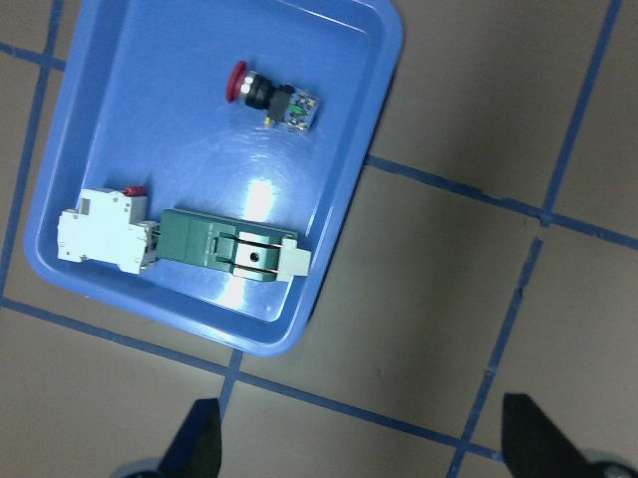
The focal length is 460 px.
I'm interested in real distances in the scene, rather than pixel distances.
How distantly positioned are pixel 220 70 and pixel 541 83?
291mm

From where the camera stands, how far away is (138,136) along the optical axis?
430 millimetres

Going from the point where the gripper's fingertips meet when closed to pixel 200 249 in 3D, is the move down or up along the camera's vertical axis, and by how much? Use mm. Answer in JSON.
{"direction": "up", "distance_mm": 50}

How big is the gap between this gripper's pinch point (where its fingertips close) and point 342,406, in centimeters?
32.0

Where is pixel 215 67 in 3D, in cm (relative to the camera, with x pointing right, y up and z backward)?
(-9.7, 15.9, -42.1)

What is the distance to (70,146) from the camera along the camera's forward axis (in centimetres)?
41.2

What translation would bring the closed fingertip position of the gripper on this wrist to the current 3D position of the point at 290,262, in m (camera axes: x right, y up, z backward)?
(-0.040, 0.039, -0.244)

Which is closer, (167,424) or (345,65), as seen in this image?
(345,65)

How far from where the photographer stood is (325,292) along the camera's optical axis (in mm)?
447

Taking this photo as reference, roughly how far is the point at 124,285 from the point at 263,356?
0.478ft

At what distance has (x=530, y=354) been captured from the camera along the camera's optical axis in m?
0.450

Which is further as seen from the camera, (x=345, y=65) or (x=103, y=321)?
(x=103, y=321)

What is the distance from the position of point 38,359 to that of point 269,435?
243 mm

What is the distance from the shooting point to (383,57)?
39.0 cm

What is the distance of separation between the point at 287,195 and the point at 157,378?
22.5 cm

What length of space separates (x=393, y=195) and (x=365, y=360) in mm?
164

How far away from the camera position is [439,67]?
41.8 centimetres

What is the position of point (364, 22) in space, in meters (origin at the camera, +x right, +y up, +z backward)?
(0.037, 0.190, -0.401)

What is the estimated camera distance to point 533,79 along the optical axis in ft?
1.370

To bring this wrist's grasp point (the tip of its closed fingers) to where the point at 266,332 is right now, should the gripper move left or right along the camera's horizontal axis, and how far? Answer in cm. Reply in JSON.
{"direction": "left", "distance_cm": 6.4}

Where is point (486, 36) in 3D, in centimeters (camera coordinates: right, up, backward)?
(14.8, 18.3, -41.4)

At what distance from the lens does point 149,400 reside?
1.521 feet

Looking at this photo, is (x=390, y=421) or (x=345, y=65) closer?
(x=345, y=65)

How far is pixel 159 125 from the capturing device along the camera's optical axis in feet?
1.407

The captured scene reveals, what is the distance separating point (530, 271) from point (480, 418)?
0.508 feet
